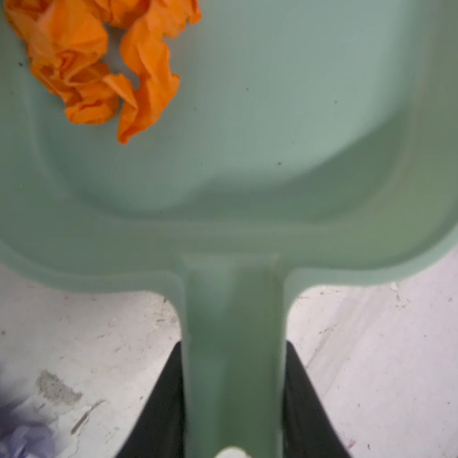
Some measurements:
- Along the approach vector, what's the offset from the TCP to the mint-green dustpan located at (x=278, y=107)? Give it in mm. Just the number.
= 40
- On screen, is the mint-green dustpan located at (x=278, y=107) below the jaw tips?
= nope
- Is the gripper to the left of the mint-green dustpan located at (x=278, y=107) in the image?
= yep
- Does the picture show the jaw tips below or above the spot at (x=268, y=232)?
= below
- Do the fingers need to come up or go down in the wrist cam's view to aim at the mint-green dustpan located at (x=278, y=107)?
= up
